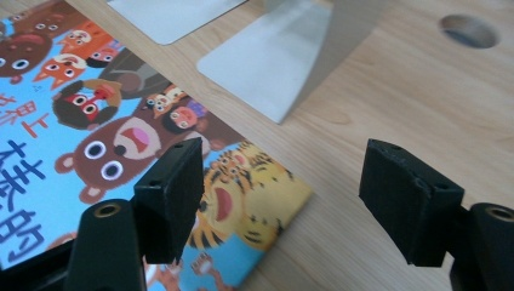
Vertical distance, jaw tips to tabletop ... 45 millimetres
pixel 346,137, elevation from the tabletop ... 0 millimetres
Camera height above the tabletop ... 145 millimetres
